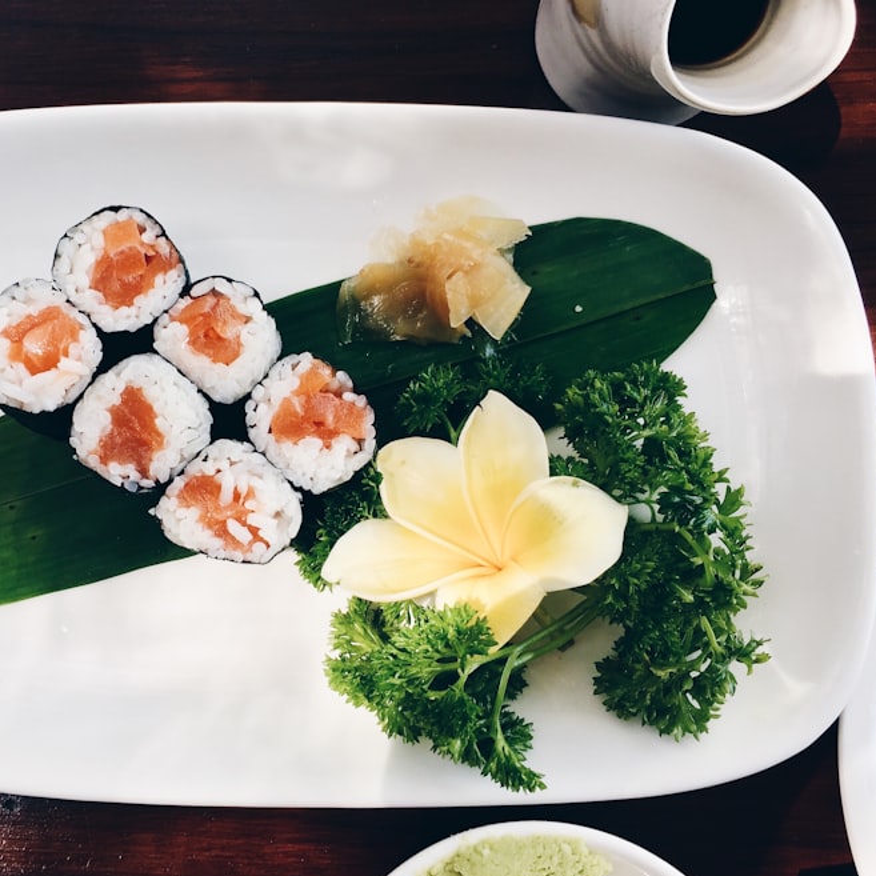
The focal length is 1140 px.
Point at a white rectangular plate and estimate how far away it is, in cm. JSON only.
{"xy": [227, 624], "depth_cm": 26.7}
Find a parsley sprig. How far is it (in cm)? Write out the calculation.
Position in the image: (636, 594)
Edges: (360, 706), (728, 478)
Apparent span = √((728 − 360)² + (706 − 478)²) = 433 px
Actual span ≈ 9.2 cm
Depth = focal length × actual span ÷ apparent span = 1140 × 9.2 ÷ 433 = 24.2 cm
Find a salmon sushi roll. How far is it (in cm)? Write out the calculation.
Position in the image: (32, 350)
Edges: (28, 414), (38, 279)
Apparent span = √((38 − 28)² + (414 − 279)²) = 135 px
Actual span ≈ 3.1 cm
Depth = focal length × actual span ÷ apparent span = 1140 × 3.1 ÷ 135 = 26.2 cm
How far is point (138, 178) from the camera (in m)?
0.27
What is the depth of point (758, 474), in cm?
26.6
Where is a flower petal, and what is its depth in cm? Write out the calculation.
Position in the image: (392, 563)
Edges: (326, 560), (483, 568)
Apparent span = √((483 − 326)² + (568 − 560)²) = 157 px
Actual span ≈ 3.3 cm
Depth = focal length × actual span ÷ apparent span = 1140 × 3.3 ÷ 157 = 24.0 cm
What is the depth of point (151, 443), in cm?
25.4
